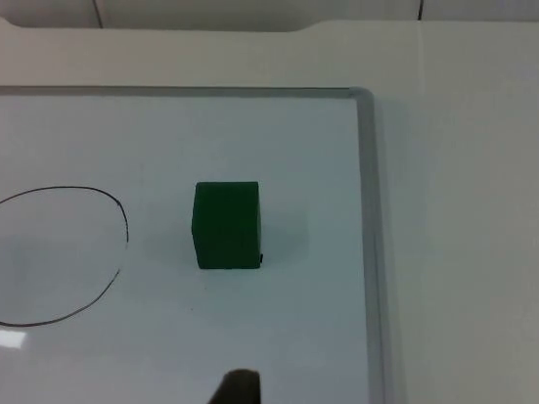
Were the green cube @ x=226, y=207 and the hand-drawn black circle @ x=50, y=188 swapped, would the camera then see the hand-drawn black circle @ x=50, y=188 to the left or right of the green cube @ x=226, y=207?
right
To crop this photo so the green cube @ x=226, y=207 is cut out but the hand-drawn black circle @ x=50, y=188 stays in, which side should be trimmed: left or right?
right
